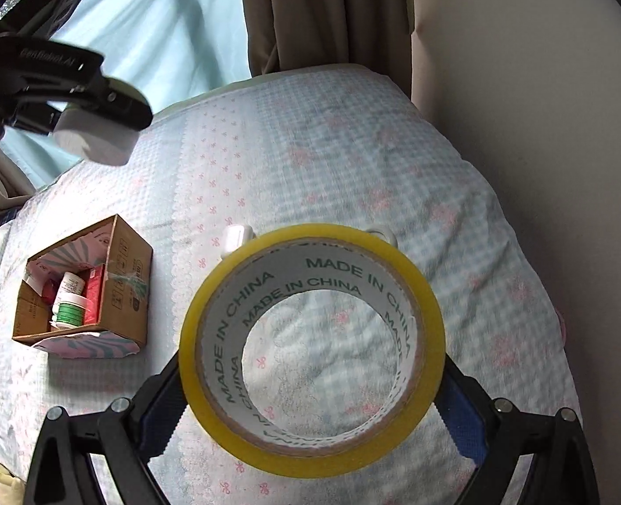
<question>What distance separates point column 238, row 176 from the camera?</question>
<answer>Roughly 42.1 cm</answer>
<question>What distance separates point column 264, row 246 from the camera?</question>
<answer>Roughly 10.3 cm</answer>
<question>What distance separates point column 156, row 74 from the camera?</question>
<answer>Roughly 68.2 cm</answer>
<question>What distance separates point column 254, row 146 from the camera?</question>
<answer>Roughly 45.6 cm</answer>
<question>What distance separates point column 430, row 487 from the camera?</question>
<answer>Roughly 17.4 cm</answer>
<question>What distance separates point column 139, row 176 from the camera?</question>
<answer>Roughly 48.2 cm</answer>
